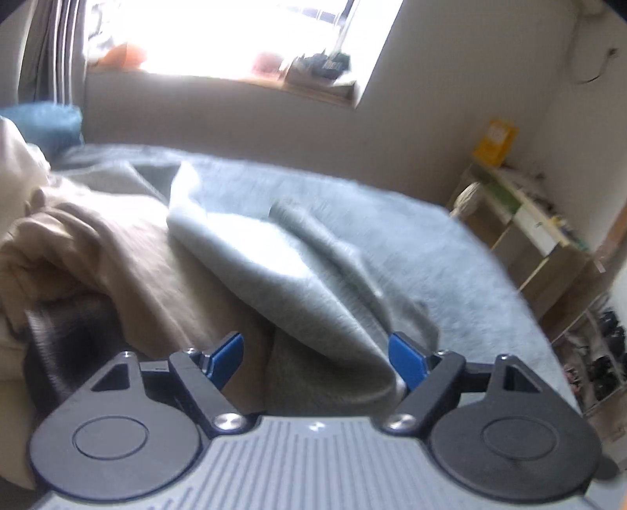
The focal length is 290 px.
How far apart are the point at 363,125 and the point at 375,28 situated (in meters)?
0.65

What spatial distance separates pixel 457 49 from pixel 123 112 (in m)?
1.84

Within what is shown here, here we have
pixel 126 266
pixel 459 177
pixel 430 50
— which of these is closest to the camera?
pixel 126 266

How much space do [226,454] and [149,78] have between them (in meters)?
1.62

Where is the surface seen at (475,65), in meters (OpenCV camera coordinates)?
(0.916, -1.166, 1.148)

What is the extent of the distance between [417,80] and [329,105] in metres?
0.51

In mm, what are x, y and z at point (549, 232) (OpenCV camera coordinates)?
(1091, -180, 1006)

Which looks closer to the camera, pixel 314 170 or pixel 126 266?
pixel 126 266

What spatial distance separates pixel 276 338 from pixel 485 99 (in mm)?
1821

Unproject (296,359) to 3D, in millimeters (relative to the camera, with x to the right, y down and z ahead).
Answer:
(-14, 71, 227)

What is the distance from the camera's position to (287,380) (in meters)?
0.22

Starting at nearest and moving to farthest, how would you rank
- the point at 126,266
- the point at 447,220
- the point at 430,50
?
1. the point at 126,266
2. the point at 447,220
3. the point at 430,50

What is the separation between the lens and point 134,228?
0.609 ft

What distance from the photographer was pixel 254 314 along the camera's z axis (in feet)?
0.77

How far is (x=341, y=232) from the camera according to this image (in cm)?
62.8

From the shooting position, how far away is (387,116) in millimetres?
1365

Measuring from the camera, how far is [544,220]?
3.378 feet

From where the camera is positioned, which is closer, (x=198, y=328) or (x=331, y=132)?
(x=198, y=328)

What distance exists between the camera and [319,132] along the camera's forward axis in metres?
1.39

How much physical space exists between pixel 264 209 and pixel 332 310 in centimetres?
44.6

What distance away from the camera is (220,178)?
0.67m

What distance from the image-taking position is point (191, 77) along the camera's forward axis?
108.8 cm

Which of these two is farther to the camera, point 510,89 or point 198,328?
point 510,89
